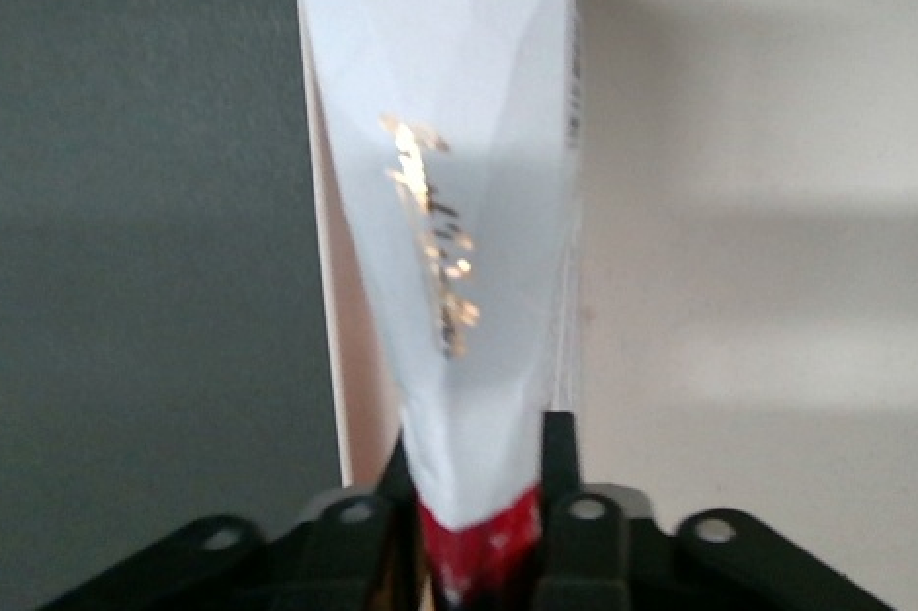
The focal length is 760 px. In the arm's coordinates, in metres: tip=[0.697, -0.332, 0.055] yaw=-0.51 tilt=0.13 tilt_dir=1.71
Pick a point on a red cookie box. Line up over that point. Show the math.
Red cookie box: pixel (446, 174)
Where the gripper would land: (482, 445)
Error right in the picture ~ 0.008 m (measured in the arm's xy plane; from this camera angle, the point appears left of the landing spot)
Error up in the picture ~ 0.059 m
Picture right, in the arm's axes = (cos(yaw), sin(yaw)) = (cos(-0.51), sin(-0.51)) = (0.873, -0.488)
Picture up, in the arm's axes = (-sin(yaw), cos(yaw)) = (0.488, 0.873)
Move = error right * picture right + error up * picture up = 0.008 * (0.873, -0.488) + 0.059 * (0.488, 0.873) = (0.036, 0.048) m
New position = tip + move = (0.697, -0.332) + (0.036, 0.048) = (0.733, -0.284) m
Length of the move = sqrt(0.036**2 + 0.048**2) = 0.060 m
Lined up already (within 0.02 m)? 0.060 >= 0.02, so no
